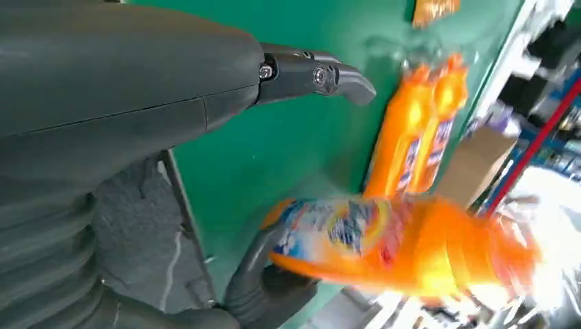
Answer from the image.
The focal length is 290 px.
> Tell me how far into the scene the spot at (549, 46) sits, measured from the camera.
a: 716 millimeters b: 349 millimeters c: 1469 millimeters
a: 716 millimeters
> The spot at (420, 87) is how far from the camera?
a: 954 millimeters b: 610 millimeters c: 249 millimeters d: 389 millimeters
d: 389 millimeters
> Based on this photo, what's the distance between the spot at (420, 87) and the spot at (549, 46)?
a: 595 millimeters b: 336 millimeters c: 1054 millimeters
a: 595 millimeters
